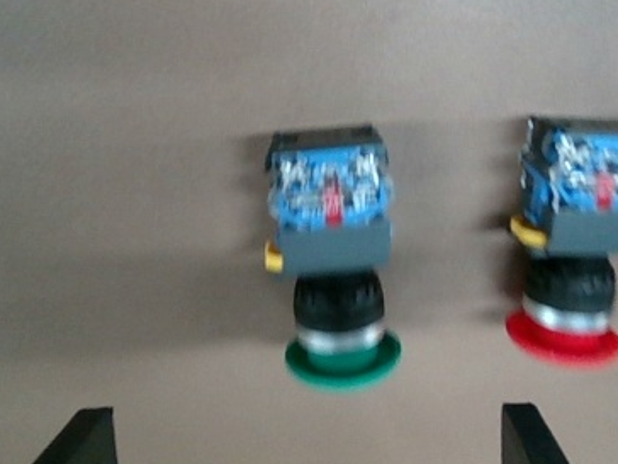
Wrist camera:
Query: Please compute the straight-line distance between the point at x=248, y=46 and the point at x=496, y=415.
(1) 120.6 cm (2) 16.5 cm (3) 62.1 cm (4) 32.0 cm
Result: (2) 16.5 cm
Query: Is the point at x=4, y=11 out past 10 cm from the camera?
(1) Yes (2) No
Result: (1) Yes
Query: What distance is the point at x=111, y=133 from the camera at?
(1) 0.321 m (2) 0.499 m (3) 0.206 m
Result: (3) 0.206 m
